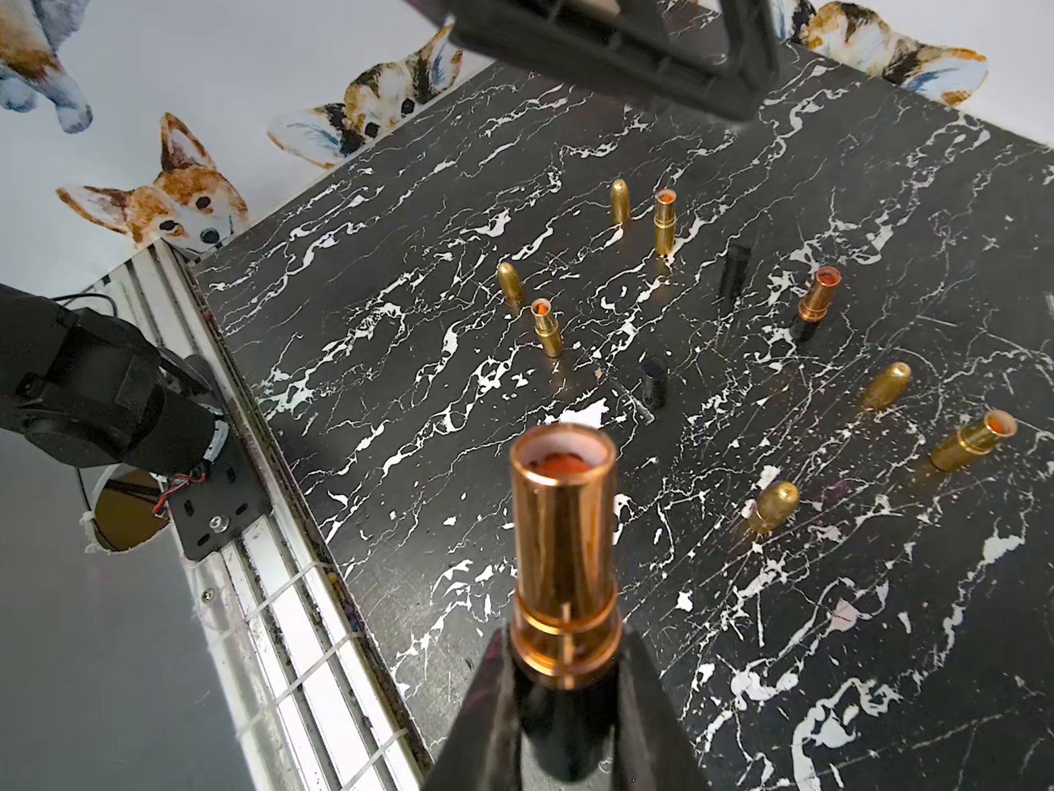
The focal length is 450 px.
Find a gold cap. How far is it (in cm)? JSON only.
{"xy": [567, 624], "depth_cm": 6.9}
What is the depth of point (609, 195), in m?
0.479
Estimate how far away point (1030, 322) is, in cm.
35.2
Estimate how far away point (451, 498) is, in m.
0.364
